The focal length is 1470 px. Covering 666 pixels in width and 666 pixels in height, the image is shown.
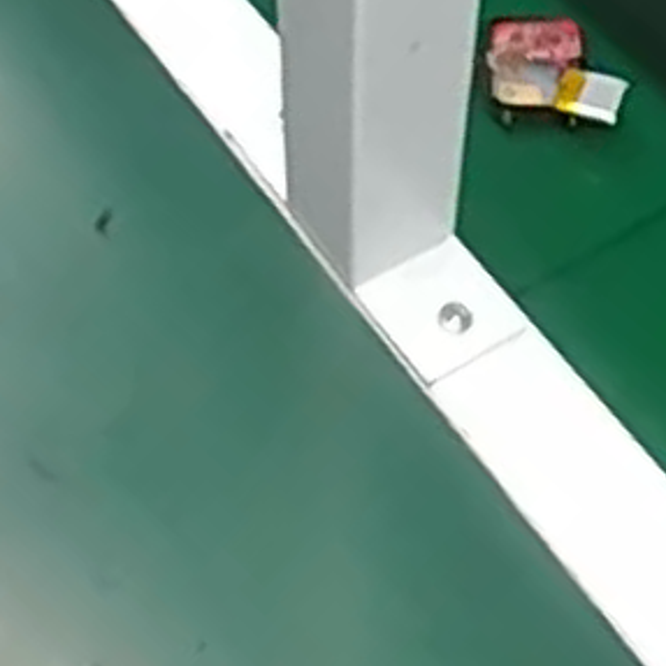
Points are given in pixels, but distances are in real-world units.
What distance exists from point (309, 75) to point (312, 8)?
0.96 inches

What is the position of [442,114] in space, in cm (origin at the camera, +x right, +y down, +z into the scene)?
(3.1, -6.1, 40.8)

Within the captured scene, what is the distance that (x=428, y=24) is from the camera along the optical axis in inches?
14.68

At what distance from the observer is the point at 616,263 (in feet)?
1.53

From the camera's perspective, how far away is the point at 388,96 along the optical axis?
0.39 metres

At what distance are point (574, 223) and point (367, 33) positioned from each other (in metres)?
0.14

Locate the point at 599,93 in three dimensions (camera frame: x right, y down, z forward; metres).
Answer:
(0.088, -0.079, 0.482)

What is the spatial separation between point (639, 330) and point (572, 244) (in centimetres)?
3.6

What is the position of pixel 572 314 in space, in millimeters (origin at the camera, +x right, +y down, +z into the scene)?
(74, -6, 456)

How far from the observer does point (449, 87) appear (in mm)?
399

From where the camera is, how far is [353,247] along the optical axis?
17.28 inches

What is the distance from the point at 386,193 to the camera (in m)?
0.43

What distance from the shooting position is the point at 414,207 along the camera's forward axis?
0.44 meters

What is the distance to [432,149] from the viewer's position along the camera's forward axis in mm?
420

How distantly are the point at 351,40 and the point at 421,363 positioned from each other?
0.11m

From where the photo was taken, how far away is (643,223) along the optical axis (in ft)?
1.56
